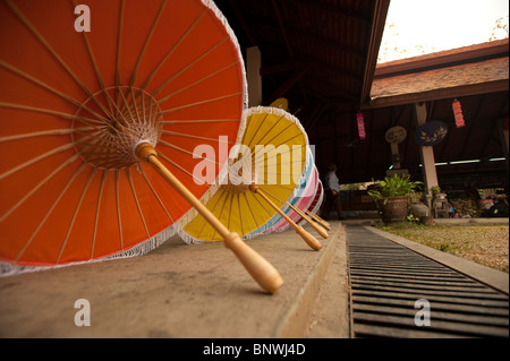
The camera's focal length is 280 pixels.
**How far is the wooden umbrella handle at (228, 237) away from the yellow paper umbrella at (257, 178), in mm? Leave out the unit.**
736

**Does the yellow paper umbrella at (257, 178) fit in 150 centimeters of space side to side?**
Yes

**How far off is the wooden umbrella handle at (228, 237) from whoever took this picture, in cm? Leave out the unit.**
55.7

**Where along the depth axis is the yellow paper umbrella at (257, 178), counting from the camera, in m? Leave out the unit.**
1.279

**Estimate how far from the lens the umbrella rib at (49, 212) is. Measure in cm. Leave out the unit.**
70.9

